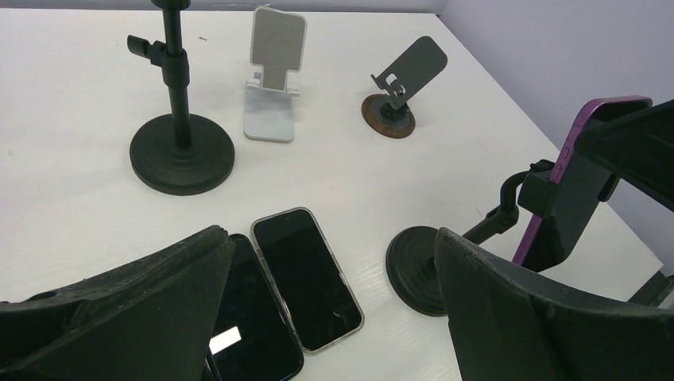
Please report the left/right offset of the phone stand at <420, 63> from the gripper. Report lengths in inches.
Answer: right by 4.4 inches
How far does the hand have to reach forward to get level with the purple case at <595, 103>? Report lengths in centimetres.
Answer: 9.0 centimetres
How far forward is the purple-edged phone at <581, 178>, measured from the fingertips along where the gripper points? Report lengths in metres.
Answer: 0.077 metres
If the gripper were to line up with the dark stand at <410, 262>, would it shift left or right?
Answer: right
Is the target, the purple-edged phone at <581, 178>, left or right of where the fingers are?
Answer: right
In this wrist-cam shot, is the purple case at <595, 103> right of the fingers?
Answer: yes
